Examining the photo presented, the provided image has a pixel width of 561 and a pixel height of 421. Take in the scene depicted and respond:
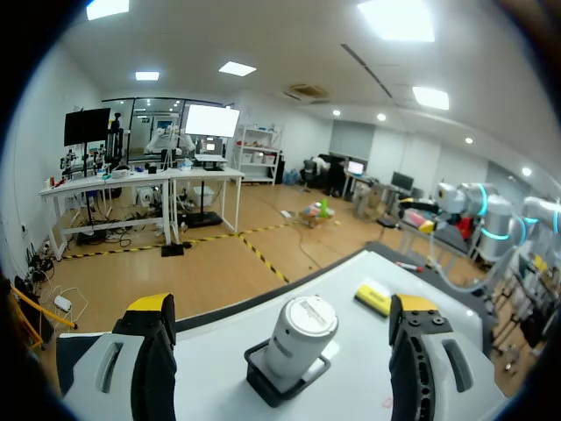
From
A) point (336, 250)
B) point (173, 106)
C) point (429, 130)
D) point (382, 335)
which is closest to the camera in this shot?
point (382, 335)

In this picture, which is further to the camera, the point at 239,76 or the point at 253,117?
the point at 253,117

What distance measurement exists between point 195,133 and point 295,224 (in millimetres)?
1899

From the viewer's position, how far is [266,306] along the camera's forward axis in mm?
358

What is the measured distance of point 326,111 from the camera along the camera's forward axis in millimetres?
4688

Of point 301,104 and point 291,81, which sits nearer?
point 291,81

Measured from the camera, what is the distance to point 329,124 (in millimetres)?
5656

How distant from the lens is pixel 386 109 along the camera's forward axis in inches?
121.24

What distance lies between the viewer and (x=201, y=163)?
200.9 cm

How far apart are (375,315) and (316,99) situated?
4.995 metres

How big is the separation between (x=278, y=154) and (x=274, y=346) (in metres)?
5.162

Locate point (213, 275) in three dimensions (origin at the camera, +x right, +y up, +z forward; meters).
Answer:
(-0.613, -0.507, 1.461)

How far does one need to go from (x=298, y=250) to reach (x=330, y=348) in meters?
1.879

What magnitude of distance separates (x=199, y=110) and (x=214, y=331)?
214.0 cm

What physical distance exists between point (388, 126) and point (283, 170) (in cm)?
337.7

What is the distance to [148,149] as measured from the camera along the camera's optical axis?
81.57 inches

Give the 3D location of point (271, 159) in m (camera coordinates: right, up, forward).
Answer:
(-0.364, 1.564, 4.860)

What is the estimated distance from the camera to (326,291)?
0.432 metres

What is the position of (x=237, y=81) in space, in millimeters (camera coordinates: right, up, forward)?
(-1083, 3147, 3362)

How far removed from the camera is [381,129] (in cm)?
432.0

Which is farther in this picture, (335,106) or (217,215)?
(335,106)

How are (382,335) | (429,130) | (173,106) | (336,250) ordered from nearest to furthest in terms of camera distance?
(382,335)
(336,250)
(429,130)
(173,106)

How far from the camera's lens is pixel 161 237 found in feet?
5.785
